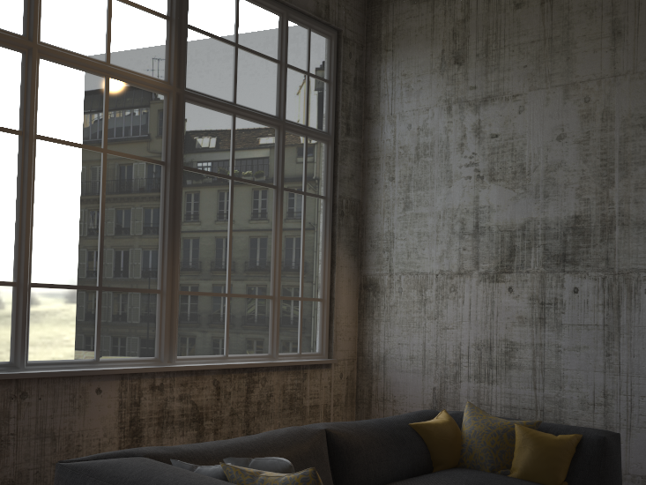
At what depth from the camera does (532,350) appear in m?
7.02

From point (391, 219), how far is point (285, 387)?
208 cm

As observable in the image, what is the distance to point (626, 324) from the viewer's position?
6.55 metres

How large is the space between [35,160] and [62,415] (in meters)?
1.80

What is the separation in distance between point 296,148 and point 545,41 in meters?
2.46

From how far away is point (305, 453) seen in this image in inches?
145

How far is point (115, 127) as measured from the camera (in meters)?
5.97

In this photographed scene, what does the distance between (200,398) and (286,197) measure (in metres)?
2.15

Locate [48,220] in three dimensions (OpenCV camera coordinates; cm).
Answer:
(-194, -16, 548)

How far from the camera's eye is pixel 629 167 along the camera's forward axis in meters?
6.67

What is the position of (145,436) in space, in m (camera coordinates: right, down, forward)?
(-1.38, 1.51, 5.98)

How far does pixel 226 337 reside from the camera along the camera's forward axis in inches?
268

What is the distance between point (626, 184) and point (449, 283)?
1831 mm

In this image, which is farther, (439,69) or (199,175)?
(439,69)

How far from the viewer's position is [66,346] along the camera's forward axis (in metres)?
5.54

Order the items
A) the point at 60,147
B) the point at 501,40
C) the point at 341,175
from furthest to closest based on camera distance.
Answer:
the point at 341,175 → the point at 501,40 → the point at 60,147

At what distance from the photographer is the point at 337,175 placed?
26.5ft

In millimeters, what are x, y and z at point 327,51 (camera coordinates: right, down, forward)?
(41, -1935, 8100)

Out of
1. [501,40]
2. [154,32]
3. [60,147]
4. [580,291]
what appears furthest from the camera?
[501,40]

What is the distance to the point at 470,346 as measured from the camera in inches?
292

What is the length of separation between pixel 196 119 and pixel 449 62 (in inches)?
106

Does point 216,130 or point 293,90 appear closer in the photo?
point 216,130
